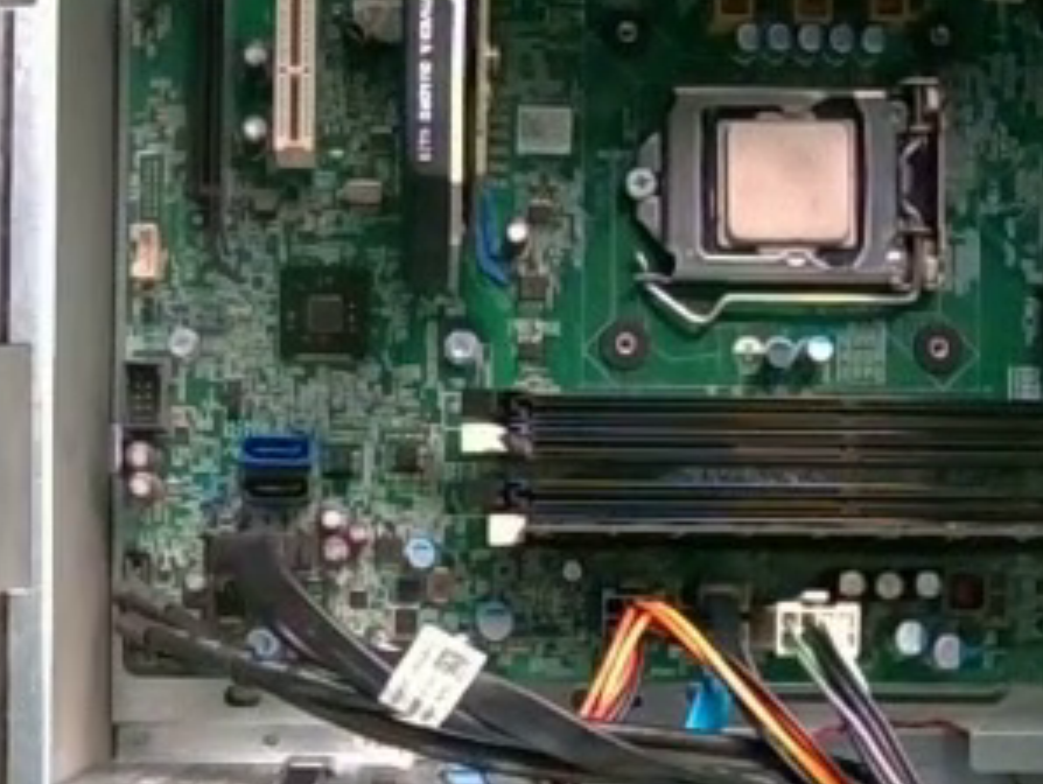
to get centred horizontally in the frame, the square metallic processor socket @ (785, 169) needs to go left.
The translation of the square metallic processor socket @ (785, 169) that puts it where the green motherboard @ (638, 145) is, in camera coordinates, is 0.034 m to the left, 0.007 m up and 0.005 m forward.
